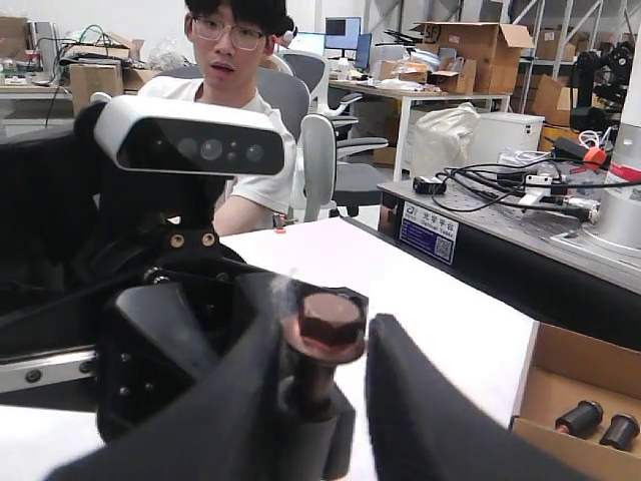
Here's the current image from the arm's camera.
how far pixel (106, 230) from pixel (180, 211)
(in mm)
About 30 millimeters
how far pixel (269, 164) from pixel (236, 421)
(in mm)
About 139 millimeters
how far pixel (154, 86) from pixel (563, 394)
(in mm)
About 988 millimeters
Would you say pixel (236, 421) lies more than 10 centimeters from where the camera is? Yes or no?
No
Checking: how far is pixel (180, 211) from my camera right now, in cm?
About 21.4 centimeters
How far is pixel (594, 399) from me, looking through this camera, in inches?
About 17.2 inches
